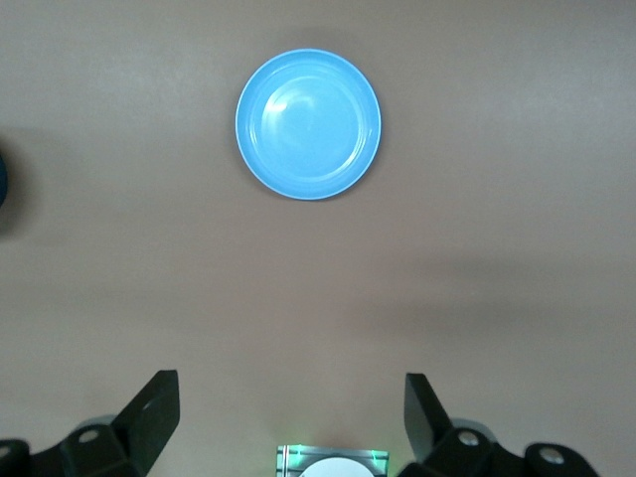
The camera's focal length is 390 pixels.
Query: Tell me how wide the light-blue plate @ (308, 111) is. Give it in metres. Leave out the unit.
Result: 0.198
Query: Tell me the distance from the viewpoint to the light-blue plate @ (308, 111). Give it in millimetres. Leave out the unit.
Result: 536
